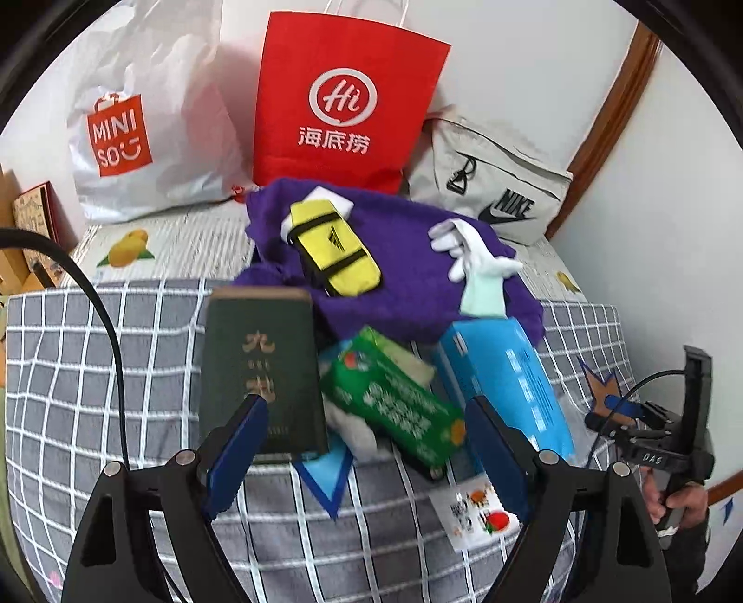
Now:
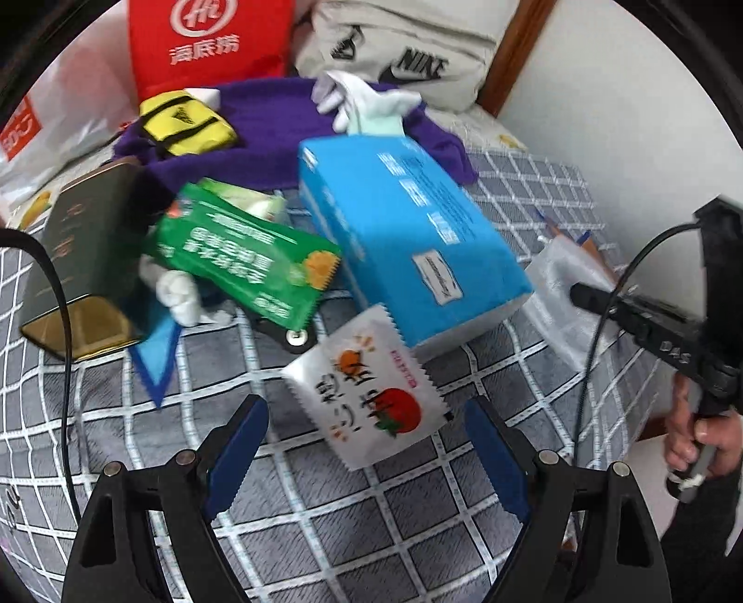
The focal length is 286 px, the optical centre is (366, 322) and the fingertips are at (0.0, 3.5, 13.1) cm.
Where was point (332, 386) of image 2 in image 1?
[463, 508]
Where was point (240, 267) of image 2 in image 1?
[408, 424]
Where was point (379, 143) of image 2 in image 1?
[503, 332]
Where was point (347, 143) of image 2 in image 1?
[484, 331]
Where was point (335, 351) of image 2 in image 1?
[469, 490]
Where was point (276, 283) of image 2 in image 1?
[432, 439]
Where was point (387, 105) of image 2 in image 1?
[497, 271]
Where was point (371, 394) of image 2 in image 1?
[485, 513]
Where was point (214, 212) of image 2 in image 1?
[390, 376]
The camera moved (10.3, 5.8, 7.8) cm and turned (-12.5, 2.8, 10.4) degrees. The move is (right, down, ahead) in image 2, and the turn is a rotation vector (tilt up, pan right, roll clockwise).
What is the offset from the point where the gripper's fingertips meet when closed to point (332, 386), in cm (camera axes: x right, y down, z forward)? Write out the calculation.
Same point in image 1: (463, 508)
Lens distortion: too large to triangulate
Estimated depth ≈ 13.1 cm
Right of the camera = (x − centre x) × depth / focal length = (332 − 366) × 13.1 / 286 = -1.6 cm
Down from the camera = (y − centre y) × depth / focal length = (386 − 322) × 13.1 / 286 = 2.9 cm
Offset = (right, down, depth) − fingertips = (-1.6, 2.9, 13.1) − (0.0, 3.5, 13.1) = (-1.6, -0.6, 0.0) cm
If I closed now, would that point be between the fingertips? yes
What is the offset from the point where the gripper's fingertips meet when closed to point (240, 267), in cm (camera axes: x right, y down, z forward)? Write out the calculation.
Same point in image 1: (408, 424)
Lens distortion: too large to triangulate
Estimated depth ≈ 14.8 cm
Right of the camera ≈ -7.1 cm
Down from the camera ≈ -3.1 cm
Offset = (right, down, depth) − fingertips = (-7.1, -3.1, 14.8) − (0.0, 3.5, 13.1) = (-7.1, -6.6, 1.7) cm
If I closed now, would that point be between the fingertips? no
